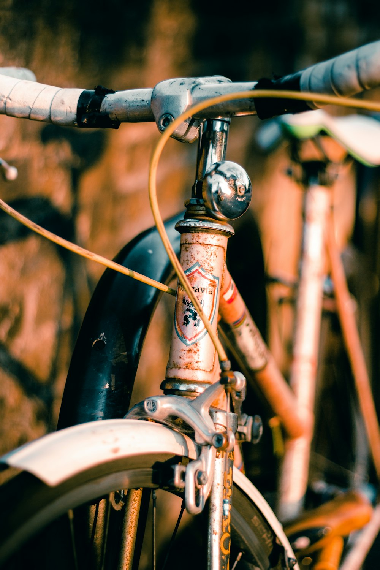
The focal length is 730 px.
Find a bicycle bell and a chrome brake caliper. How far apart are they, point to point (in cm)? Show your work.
Bicycle bell: pixel (226, 190), depth ≈ 50.0 cm
Chrome brake caliper: pixel (201, 431), depth ≈ 48.5 cm
Difference across the image ≈ 16.4 cm
Depth difference = 50.0 - 48.5 = 1.5 cm
Total distance = sqrt(difference across the image^2 + depth difference^2) = sqrt(16.4^2 + 1.5^2) = 16.5 cm
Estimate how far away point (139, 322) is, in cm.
58.7
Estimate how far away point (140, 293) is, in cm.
59.4
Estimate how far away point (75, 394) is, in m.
0.565
